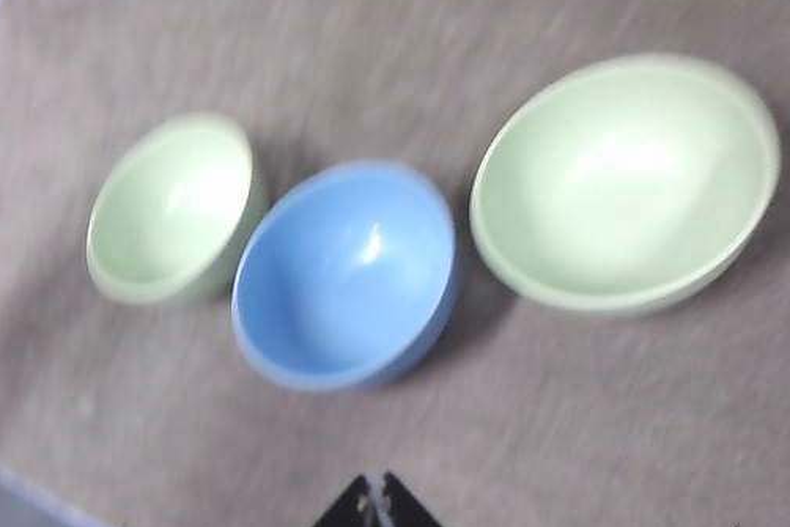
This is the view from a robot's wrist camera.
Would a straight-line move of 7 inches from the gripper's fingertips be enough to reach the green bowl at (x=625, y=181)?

no

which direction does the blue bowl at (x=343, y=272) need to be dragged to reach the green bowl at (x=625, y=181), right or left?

right

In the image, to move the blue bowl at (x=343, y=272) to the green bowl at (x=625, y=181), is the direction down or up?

up

